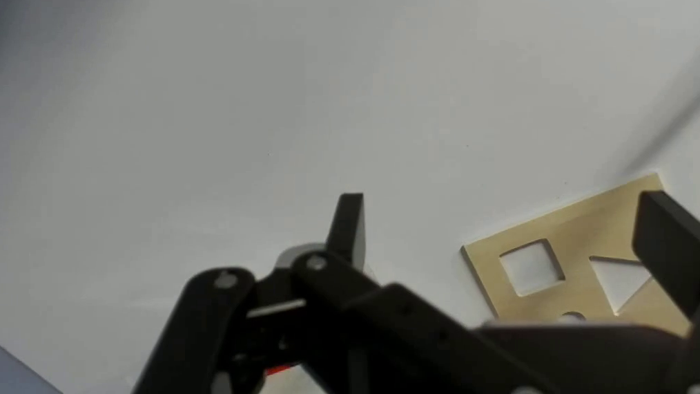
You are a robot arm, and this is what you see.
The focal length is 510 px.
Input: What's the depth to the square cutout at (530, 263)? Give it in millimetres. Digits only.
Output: 345
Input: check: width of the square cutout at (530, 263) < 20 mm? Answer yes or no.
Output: no
